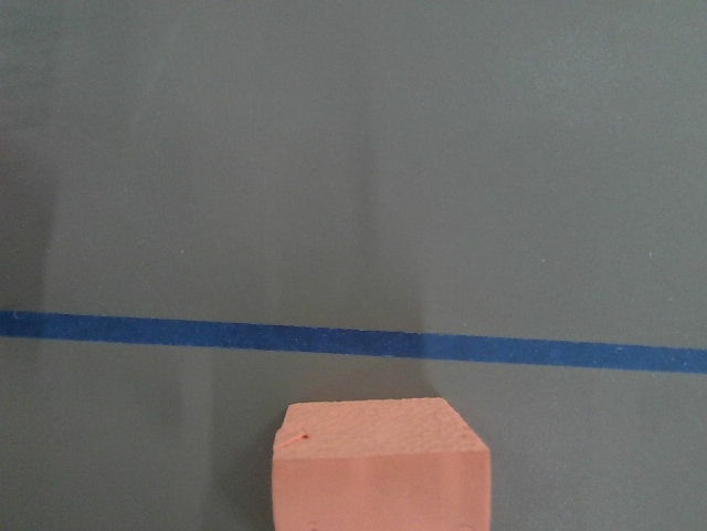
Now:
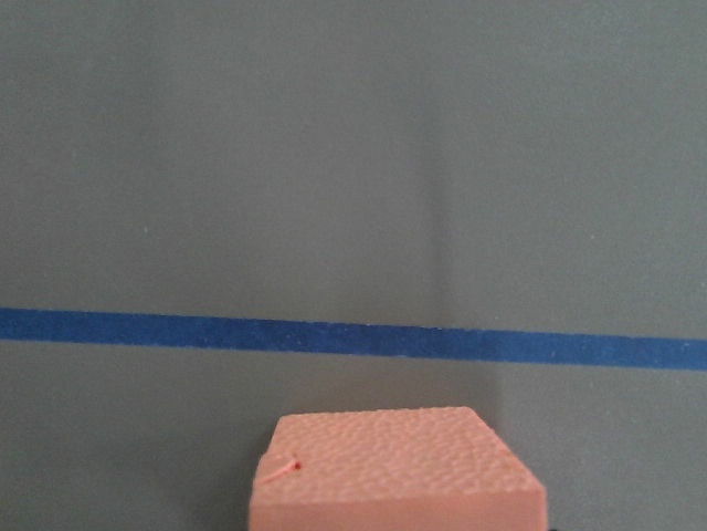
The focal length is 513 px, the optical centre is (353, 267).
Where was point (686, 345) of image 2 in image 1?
[620, 349]
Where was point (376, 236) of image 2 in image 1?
[368, 258]
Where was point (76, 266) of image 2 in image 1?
[125, 280]
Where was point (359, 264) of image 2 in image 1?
[354, 281]
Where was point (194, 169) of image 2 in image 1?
[222, 203]
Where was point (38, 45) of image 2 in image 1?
[97, 102]
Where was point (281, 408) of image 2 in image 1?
[289, 399]
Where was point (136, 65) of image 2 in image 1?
[176, 119]
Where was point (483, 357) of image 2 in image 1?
[454, 357]
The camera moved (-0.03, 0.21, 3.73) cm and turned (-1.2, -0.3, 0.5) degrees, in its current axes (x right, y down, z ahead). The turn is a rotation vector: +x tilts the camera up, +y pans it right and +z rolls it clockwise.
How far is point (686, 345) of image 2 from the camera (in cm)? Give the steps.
Match in image 1: (620, 349)
Lens distortion: small
Without the rotation = (620, 349) rotated by (1.2, 0.3, -0.5) degrees = (623, 336)
Shift in x = 623 - 686 = -63 px
Pixels from centre = 623 - 353 = 270 px
Depth = (focal length · move right - pixels from centre · move ahead) / shift = (513 · (-0.03) - 270 · 3.73) / (-63) = (-15.39 - 1007.1) / (-63) = -1022.49 / (-63) = 16.2 cm
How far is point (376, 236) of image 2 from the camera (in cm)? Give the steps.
Match in image 1: (368, 258)
Lens distortion: small
Without the rotation = (368, 258) rotated by (1.2, 0.3, -0.5) degrees = (371, 247)
Shift in y = 247 - 236 = 11 px
Pixels from centre = 247 - 267 = -20 px
Depth = (focal length · move down - pixels from centre · move ahead) / shift = (513 · 0.21 - (-20) · 3.73) / 11 = (107.73 - (-74.6)) / 11 = 182.33 / 11 = 16.6 cm
